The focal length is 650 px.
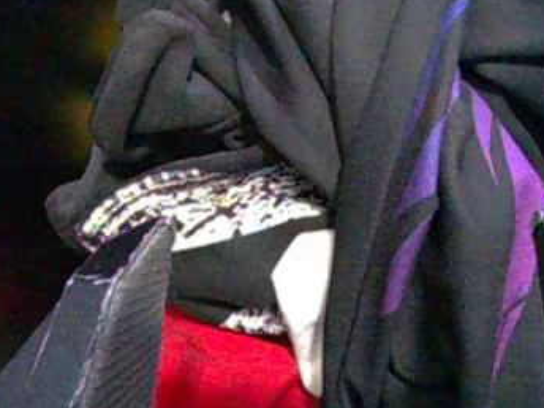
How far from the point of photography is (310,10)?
0.18 meters

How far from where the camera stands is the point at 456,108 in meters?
0.16

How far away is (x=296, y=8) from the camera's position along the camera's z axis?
18.6 cm

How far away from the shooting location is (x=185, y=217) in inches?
7.63

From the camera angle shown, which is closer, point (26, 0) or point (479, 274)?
point (479, 274)

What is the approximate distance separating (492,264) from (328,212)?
4.8cm

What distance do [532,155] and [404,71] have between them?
0.184 feet

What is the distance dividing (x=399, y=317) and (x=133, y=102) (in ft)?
0.33

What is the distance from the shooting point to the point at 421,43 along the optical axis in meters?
0.16

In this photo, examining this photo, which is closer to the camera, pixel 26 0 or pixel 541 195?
pixel 541 195

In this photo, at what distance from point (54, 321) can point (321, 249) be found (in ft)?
0.36

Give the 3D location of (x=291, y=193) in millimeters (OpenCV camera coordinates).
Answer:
(5, -3, 188)

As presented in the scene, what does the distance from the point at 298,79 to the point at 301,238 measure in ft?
0.15

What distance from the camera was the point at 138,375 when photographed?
87mm

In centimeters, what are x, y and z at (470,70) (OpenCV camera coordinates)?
(5.7, -3.9, 18.7)

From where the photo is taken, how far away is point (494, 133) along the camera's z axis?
0.17 metres

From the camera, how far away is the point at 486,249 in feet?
0.51

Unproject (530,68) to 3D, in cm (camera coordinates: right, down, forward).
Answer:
(7.5, -3.9, 18.6)

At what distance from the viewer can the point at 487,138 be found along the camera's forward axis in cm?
16.9

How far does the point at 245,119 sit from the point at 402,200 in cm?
5.9
